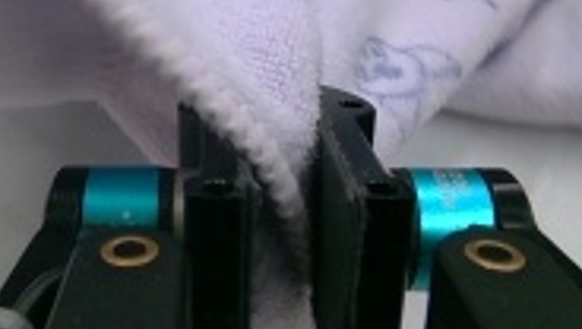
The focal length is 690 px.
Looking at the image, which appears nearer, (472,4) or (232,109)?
(232,109)

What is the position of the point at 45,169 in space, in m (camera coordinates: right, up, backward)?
(-0.057, -0.001, -0.154)

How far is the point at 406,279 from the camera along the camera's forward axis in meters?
0.082

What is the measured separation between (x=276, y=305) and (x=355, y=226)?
2.3 cm

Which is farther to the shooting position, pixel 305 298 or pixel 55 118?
pixel 55 118

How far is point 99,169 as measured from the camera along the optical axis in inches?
3.33

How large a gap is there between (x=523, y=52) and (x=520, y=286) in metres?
0.143

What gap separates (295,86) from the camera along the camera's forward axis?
0.318ft

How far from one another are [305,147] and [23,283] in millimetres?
42

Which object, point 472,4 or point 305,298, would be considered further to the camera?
point 472,4

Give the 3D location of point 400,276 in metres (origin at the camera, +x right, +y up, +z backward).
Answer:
(0.012, -0.013, -0.081)

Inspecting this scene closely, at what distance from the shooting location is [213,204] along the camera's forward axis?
0.077 meters

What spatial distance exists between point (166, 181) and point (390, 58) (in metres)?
0.101

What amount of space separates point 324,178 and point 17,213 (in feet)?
0.282

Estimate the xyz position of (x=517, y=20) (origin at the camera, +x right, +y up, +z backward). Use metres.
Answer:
(0.062, 0.040, -0.197)

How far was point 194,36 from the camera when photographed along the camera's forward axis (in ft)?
0.294

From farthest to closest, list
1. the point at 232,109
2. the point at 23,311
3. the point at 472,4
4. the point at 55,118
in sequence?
1. the point at 472,4
2. the point at 55,118
3. the point at 232,109
4. the point at 23,311

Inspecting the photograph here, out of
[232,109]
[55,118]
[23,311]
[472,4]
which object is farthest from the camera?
[472,4]

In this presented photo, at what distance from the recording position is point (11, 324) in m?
0.064

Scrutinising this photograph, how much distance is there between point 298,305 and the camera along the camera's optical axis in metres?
0.097

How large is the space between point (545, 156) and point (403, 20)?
57 millimetres

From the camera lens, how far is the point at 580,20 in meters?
0.204

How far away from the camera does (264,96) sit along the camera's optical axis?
93 millimetres
